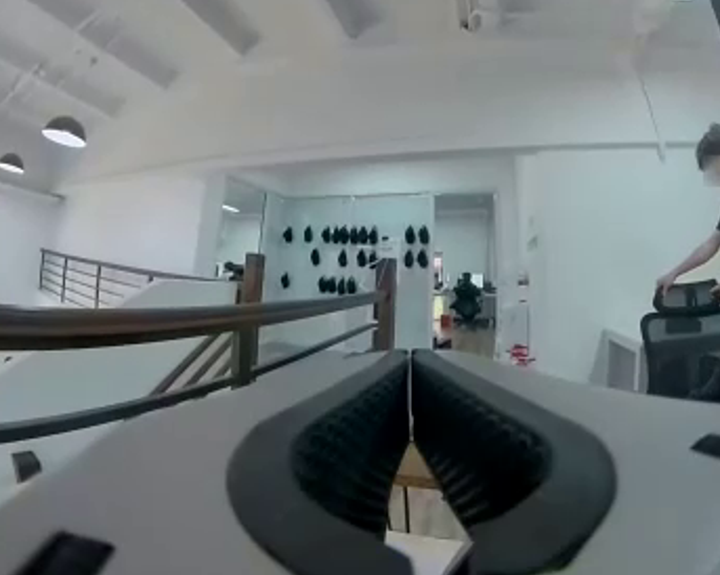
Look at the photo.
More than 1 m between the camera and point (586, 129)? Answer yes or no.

yes

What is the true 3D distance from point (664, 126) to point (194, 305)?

4.13 m

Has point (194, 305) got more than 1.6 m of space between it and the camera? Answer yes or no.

yes

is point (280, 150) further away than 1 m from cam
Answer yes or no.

yes

